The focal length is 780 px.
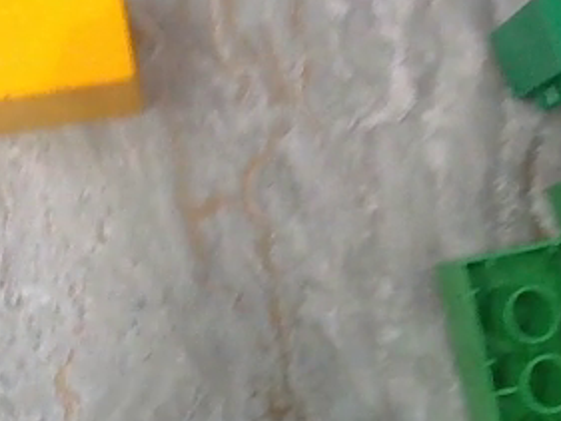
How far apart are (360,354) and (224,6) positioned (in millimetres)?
94

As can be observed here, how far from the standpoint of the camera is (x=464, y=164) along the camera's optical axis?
20.2 cm

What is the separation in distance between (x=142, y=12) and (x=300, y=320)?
8.6 centimetres

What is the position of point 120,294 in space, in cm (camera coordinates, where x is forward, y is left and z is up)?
(18.9, 3.7, -2.0)

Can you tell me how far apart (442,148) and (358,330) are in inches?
2.04

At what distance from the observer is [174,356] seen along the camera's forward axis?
0.19m

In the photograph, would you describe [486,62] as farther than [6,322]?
Yes

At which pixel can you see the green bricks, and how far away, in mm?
(542,386), 184 mm

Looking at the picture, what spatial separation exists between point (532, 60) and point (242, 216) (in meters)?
0.08

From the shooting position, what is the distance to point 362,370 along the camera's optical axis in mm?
193

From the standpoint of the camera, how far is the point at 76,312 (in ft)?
0.61

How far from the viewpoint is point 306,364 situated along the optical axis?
19.2cm

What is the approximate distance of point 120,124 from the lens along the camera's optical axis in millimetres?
193

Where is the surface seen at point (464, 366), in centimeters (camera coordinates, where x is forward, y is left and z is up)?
(18.6, -4.4, -3.7)

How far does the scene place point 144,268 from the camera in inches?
7.49

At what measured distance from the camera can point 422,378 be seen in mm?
195
